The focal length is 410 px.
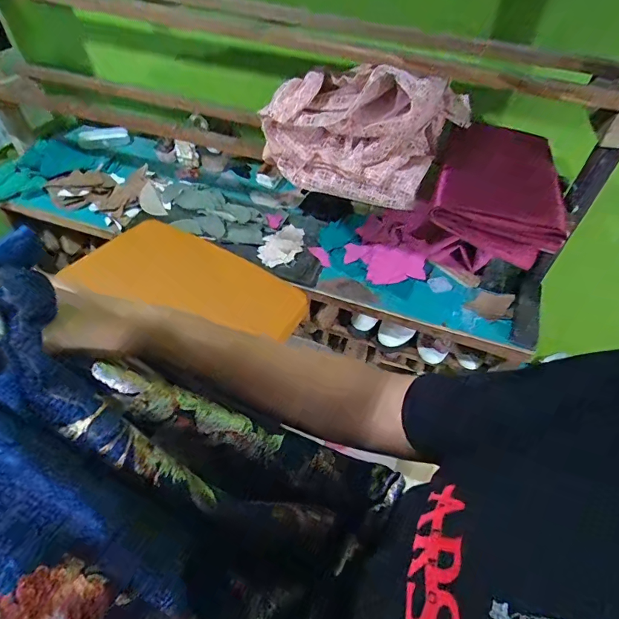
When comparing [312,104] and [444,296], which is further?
[444,296]

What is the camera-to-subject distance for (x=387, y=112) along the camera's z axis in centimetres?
70.0

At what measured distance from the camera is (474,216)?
2.408 feet

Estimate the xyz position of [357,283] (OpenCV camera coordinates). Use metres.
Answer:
(0.119, -0.065, 1.019)

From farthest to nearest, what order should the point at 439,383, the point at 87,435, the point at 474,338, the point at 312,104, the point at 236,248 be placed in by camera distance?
the point at 236,248
the point at 474,338
the point at 312,104
the point at 439,383
the point at 87,435

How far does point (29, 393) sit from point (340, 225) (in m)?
0.99

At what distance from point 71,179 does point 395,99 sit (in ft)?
3.09

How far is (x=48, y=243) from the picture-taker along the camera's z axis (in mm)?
1290

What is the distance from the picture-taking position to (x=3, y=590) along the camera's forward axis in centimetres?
17.5

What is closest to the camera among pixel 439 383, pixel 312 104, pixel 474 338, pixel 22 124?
pixel 439 383

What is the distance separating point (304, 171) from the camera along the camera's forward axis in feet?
2.67

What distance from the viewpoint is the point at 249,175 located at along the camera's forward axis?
4.141ft

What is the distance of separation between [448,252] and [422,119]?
0.35 metres

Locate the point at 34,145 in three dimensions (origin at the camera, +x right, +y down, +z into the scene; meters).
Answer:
(-0.822, -0.491, 1.235)

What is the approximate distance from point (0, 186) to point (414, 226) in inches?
44.26

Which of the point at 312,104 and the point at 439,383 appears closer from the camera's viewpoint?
the point at 439,383

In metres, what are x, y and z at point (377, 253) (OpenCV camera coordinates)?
(0.173, -0.142, 1.052)

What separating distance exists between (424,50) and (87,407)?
810 millimetres

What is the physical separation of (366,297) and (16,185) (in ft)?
3.27

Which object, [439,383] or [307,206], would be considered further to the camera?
[307,206]

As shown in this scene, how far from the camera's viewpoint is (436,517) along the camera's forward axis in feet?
0.76

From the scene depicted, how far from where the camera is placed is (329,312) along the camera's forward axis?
1.16m

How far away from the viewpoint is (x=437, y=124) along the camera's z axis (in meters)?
0.85
